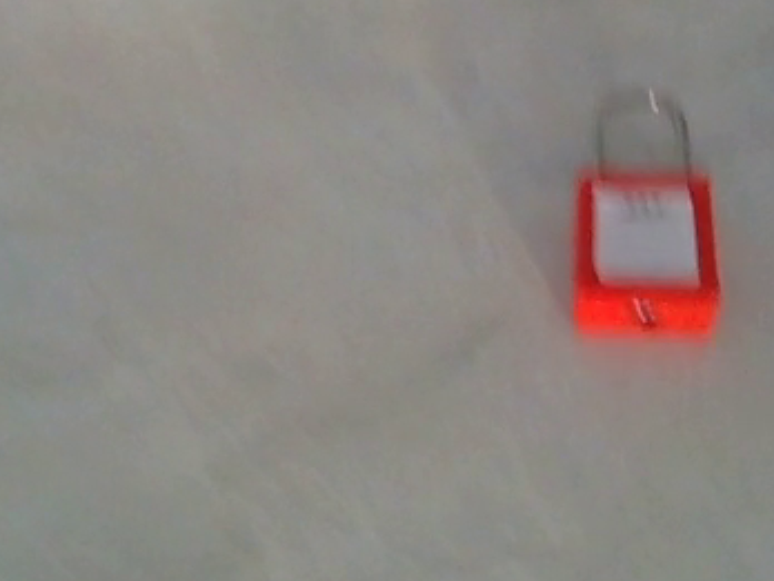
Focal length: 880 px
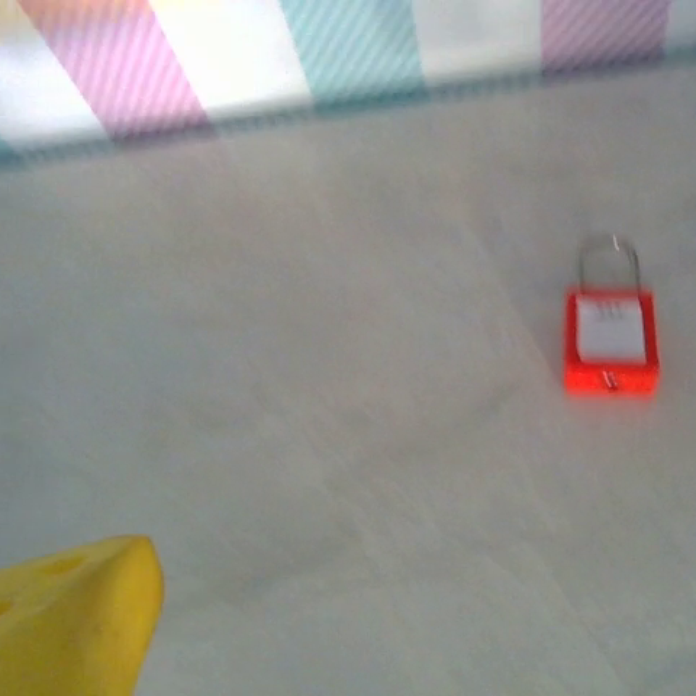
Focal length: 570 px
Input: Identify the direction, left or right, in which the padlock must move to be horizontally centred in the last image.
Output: left
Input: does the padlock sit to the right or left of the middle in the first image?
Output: right
